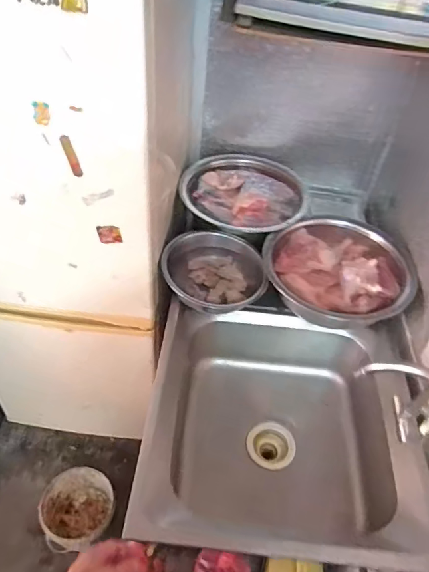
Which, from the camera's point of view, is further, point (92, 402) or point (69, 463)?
point (69, 463)

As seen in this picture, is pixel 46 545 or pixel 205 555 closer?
pixel 205 555

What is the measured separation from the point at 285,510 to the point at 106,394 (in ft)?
2.170

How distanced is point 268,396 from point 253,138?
761 mm

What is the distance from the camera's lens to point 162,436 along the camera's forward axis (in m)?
0.799

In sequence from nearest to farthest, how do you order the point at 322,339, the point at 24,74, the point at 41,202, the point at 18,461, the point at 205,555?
the point at 24,74
the point at 41,202
the point at 322,339
the point at 205,555
the point at 18,461

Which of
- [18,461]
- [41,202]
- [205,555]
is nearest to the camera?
[41,202]

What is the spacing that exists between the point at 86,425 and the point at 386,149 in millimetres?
1251

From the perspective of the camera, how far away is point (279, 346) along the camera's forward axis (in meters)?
1.165

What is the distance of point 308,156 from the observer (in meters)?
1.372

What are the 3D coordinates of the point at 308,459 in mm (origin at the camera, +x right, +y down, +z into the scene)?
(212, 392, 989)

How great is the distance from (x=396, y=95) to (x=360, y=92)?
95mm

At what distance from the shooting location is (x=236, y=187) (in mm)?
1214

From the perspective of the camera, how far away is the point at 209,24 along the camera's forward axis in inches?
43.37

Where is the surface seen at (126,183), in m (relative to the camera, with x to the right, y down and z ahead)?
(-0.154, -0.178, 0.770)

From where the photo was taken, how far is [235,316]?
1021mm

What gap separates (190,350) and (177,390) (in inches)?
4.70

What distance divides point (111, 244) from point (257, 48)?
0.684m

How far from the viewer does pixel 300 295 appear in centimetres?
100.3

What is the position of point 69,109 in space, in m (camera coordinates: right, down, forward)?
(-0.224, -0.273, 0.688)

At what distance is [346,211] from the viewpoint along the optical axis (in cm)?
142.8

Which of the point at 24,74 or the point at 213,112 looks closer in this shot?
the point at 24,74

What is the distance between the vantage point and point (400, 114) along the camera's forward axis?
4.067 ft
